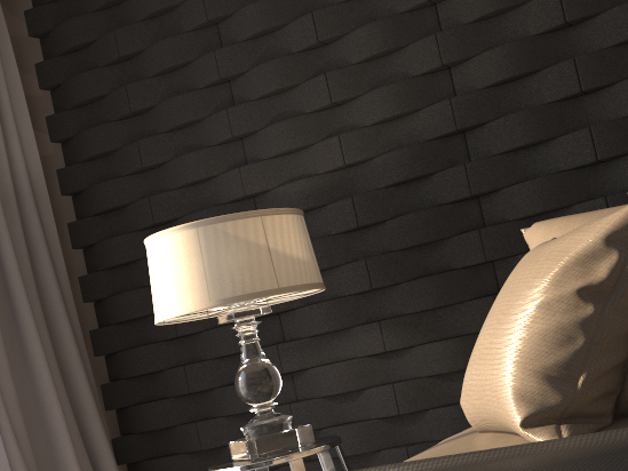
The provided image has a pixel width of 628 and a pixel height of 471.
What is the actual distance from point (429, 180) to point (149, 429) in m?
1.39

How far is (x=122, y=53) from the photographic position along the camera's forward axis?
3675 mm

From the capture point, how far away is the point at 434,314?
10.0ft

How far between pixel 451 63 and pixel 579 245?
4.57 ft

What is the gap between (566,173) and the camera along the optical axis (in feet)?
9.15

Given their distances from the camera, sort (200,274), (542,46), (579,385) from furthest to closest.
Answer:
(542,46)
(200,274)
(579,385)

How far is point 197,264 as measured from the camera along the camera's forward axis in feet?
8.62

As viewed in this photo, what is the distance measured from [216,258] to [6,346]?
4.30 feet

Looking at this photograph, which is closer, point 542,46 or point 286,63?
point 542,46

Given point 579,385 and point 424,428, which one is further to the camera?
point 424,428

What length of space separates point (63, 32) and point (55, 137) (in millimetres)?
377

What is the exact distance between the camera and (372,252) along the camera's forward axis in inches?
125

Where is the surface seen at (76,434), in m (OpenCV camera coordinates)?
(-0.81, 0.69, 3.63)

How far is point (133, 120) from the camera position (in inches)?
146

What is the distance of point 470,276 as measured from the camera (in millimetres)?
2977

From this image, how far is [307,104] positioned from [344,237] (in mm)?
443

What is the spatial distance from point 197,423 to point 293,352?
1.56 feet

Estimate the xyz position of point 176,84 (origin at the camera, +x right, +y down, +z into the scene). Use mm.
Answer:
(-459, -518, 3594)

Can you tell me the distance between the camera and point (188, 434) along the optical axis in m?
3.57

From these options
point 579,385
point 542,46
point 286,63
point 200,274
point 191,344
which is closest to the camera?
point 579,385

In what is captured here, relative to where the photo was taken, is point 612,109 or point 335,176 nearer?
point 612,109

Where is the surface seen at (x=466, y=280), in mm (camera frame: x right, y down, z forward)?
(453, 135, 2981)

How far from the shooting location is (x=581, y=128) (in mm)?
2782
